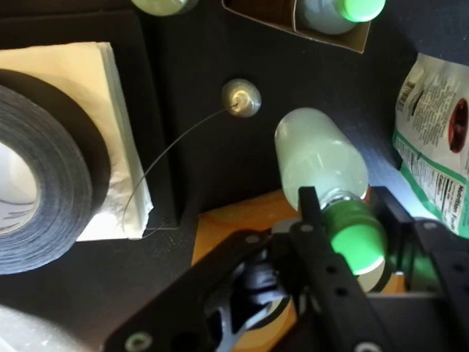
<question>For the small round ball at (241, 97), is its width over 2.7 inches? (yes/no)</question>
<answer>No.</answer>
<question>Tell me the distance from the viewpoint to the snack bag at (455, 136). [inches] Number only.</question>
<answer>12.0</answer>
